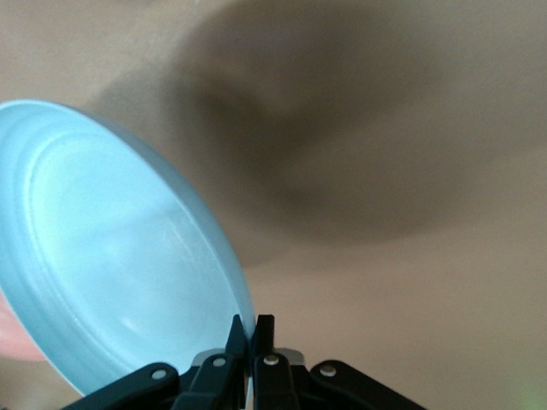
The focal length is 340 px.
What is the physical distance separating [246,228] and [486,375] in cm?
29.5

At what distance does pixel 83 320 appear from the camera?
0.743ft

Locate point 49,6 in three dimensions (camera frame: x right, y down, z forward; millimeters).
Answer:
(-155, -138, 238)

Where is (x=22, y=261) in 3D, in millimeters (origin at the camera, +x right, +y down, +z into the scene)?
(-158, 36, 215)

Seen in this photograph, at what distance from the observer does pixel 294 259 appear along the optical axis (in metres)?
0.326

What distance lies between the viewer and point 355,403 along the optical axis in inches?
3.67

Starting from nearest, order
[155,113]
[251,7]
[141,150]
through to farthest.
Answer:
[141,150] < [251,7] < [155,113]

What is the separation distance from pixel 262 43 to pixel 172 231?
12.7 centimetres

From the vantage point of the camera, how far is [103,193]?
0.178 meters

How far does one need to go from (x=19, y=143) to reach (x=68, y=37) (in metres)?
0.122

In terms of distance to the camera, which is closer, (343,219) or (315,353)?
(343,219)

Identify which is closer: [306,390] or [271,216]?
[306,390]

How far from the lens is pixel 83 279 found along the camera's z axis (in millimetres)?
217

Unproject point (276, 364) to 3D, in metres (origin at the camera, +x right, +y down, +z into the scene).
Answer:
(0.001, 0.053, 0.113)

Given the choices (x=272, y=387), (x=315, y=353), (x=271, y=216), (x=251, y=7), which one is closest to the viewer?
(x=272, y=387)

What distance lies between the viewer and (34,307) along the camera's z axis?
0.220 m

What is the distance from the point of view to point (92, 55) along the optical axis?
0.250 meters

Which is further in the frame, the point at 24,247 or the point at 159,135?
the point at 159,135

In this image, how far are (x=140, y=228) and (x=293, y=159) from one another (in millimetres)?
123

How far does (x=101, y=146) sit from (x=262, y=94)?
112 mm

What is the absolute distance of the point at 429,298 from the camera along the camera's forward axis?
312 mm

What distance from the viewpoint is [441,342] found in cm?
34.1

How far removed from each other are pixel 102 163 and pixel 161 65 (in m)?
0.109
